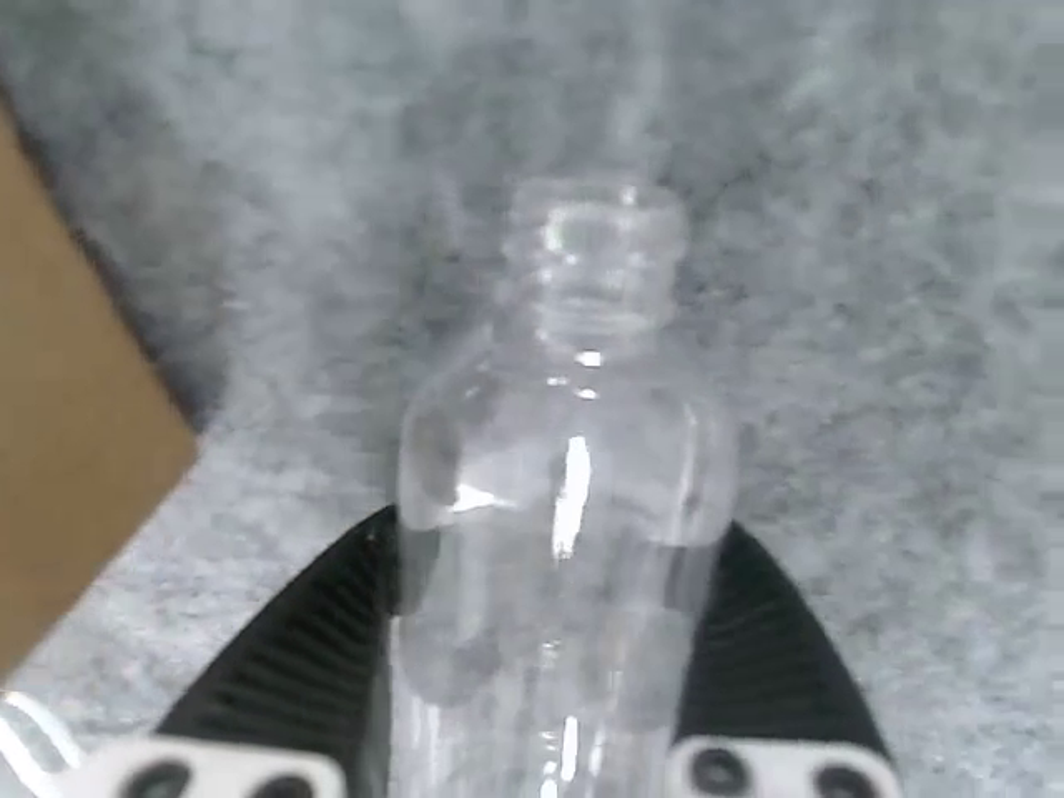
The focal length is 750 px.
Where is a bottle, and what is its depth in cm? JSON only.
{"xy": [567, 453], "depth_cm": 11.2}
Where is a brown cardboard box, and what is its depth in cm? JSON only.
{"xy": [93, 436], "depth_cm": 10.6}
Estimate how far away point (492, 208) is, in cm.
10.5
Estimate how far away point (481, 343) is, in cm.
10.6
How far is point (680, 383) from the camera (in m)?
0.108
